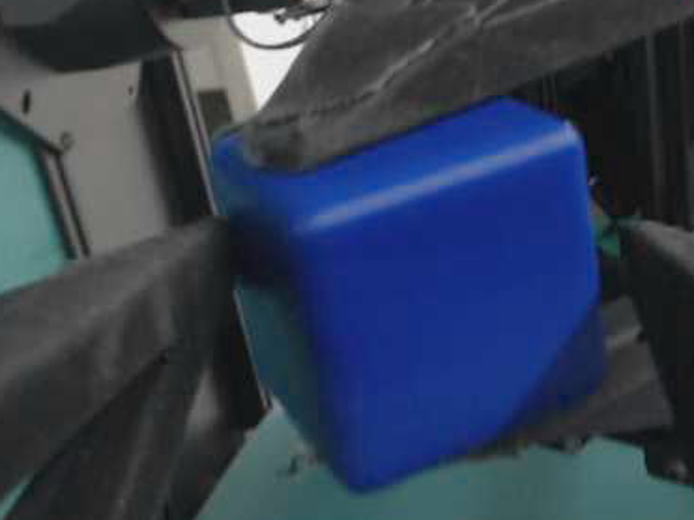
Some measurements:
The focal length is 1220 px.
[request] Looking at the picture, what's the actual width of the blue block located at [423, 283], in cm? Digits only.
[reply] 4.6
